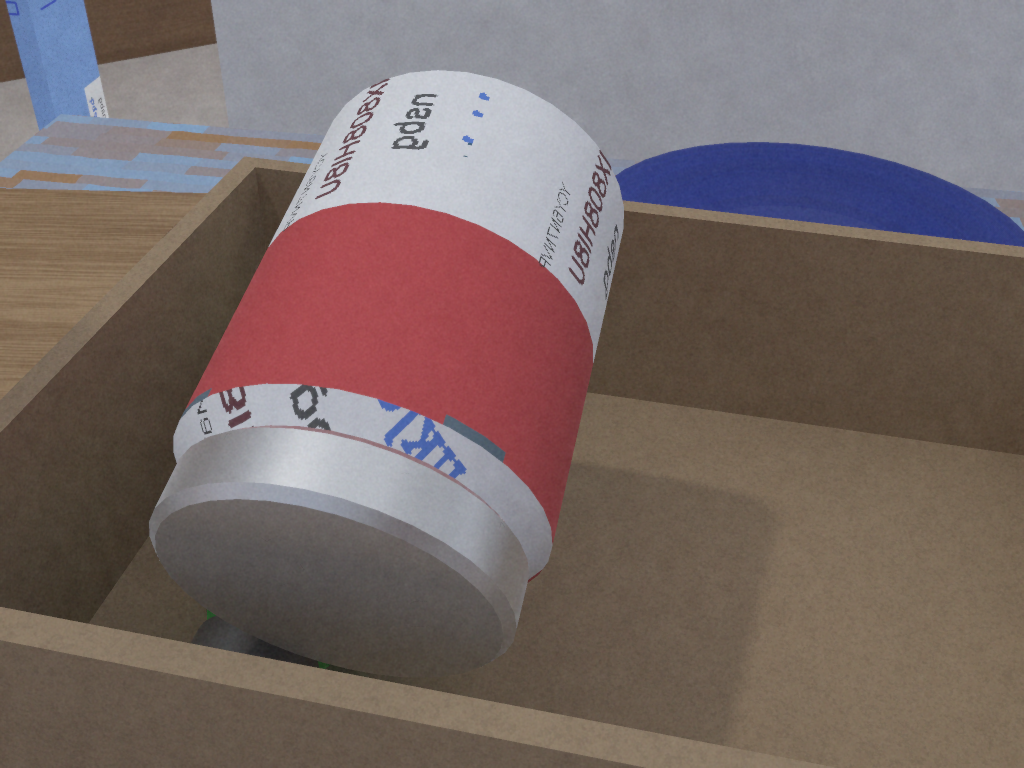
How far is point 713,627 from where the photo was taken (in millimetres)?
284

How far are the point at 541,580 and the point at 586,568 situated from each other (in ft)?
0.05

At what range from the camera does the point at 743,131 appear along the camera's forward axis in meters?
0.77

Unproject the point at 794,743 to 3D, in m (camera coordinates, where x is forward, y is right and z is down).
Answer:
(0.256, 0.069, 0.088)

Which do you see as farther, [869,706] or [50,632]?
[869,706]

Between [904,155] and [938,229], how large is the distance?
1.106 ft

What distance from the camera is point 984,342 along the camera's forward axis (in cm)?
32.5

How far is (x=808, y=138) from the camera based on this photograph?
2.517 feet

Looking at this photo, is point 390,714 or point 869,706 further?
point 869,706

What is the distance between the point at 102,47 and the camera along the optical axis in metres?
3.03

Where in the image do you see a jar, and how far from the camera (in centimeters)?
(401, 384), 17.6 centimeters

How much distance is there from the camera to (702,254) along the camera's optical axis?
32.8 cm

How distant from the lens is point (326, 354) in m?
0.18

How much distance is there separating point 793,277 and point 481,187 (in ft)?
0.50

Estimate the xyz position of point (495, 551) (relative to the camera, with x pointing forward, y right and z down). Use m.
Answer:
(0.178, -0.003, 0.029)

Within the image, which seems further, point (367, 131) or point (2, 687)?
point (367, 131)

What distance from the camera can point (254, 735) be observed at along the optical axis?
7.34 inches

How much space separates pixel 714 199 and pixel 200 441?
34.8cm
